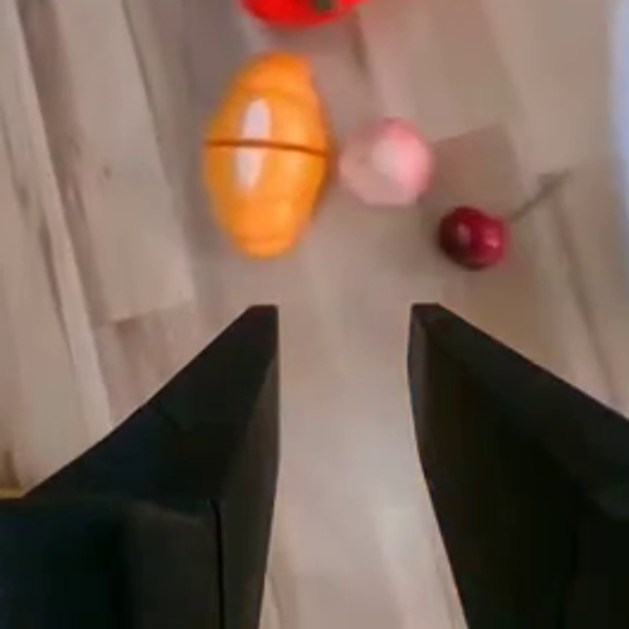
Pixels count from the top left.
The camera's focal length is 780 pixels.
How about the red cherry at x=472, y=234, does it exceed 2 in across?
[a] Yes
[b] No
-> [b]
